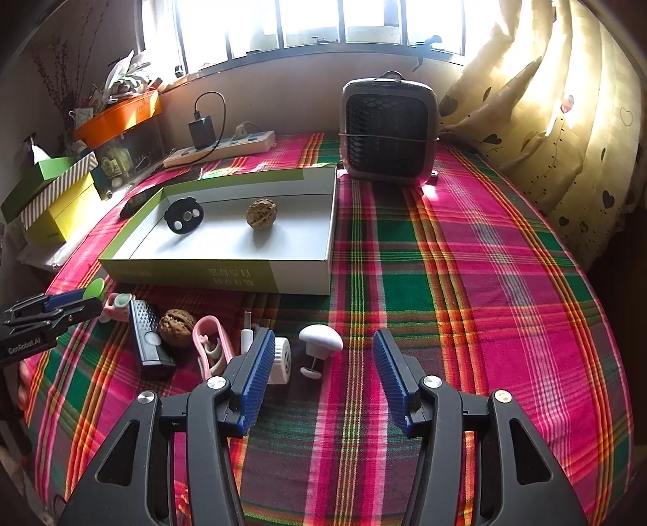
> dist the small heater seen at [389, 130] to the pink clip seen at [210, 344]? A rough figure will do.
27 centimetres
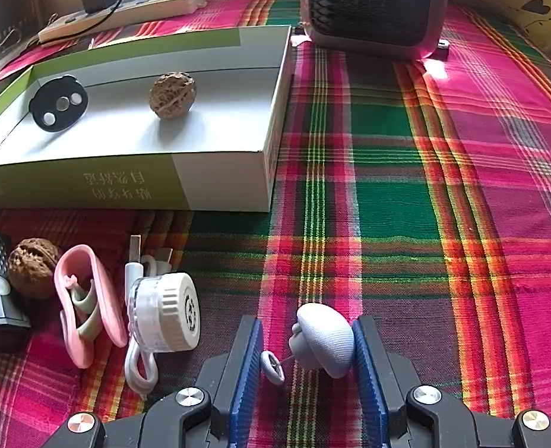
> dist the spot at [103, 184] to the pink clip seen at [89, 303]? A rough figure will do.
6 centimetres
